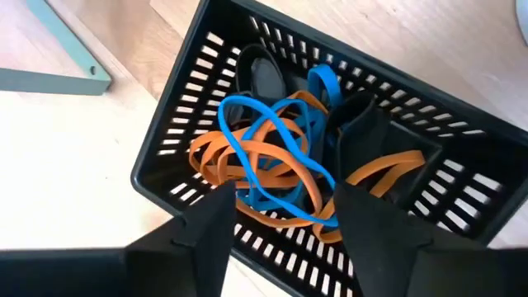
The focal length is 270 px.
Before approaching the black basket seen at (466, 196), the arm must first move 81 mm to the right and 7 mm down.
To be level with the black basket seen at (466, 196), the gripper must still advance 9 mm.
